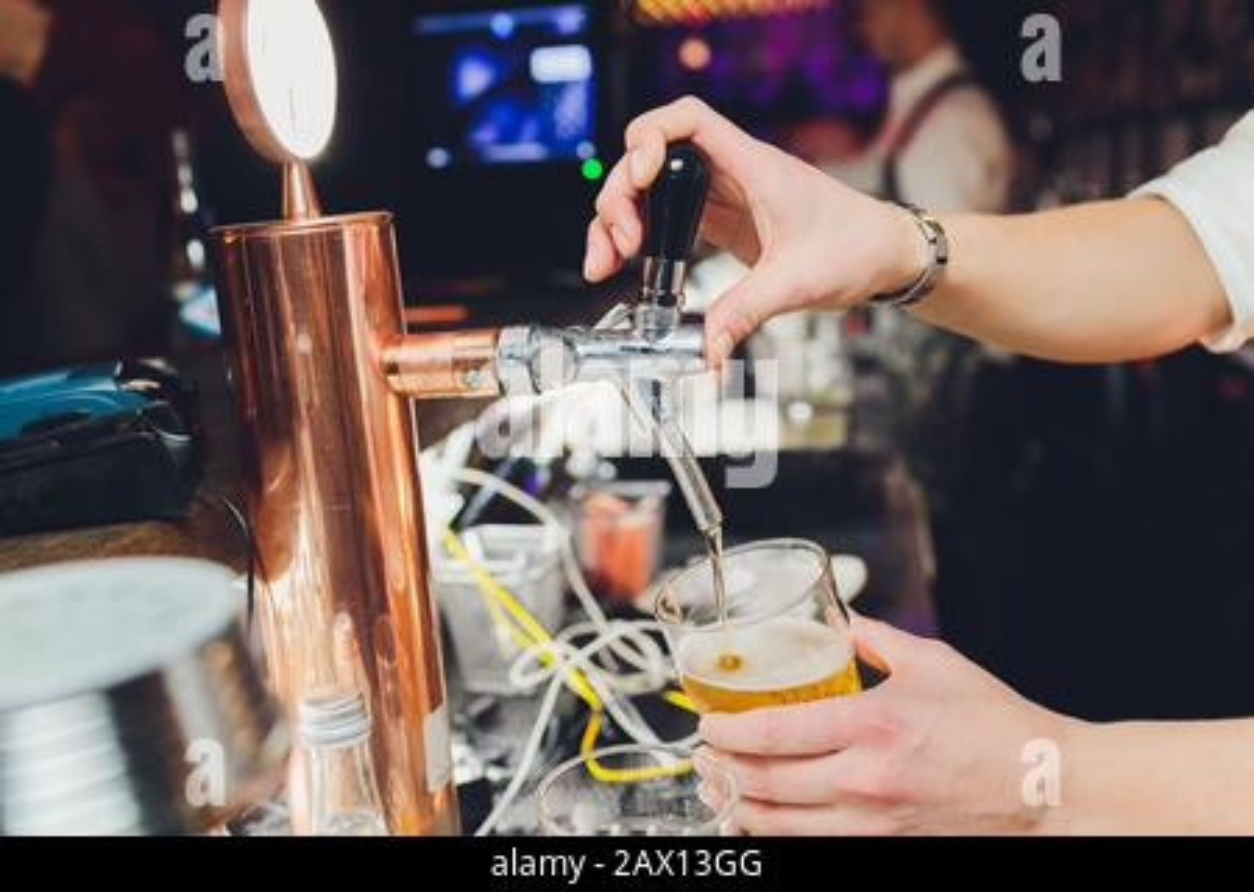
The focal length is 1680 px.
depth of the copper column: 672 mm.
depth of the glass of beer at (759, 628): 733 mm.
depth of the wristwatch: 943 mm.
